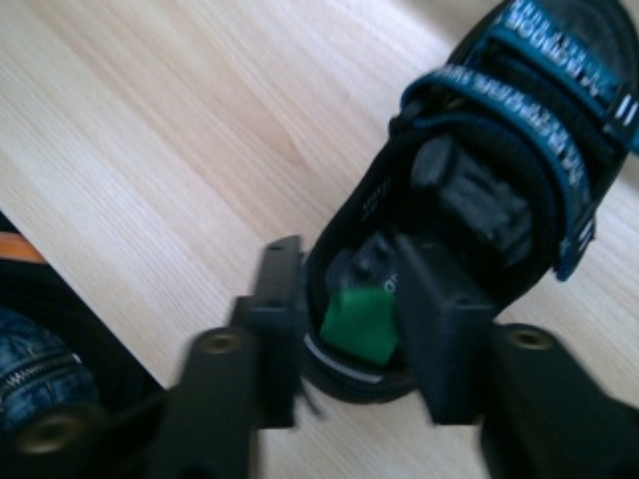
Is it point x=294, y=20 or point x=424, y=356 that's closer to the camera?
Point x=424, y=356.

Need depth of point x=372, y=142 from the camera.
8.1 inches.

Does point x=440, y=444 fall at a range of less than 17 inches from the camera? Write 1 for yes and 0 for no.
1

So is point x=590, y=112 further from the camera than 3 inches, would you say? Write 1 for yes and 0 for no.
1

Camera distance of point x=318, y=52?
8.3 inches.

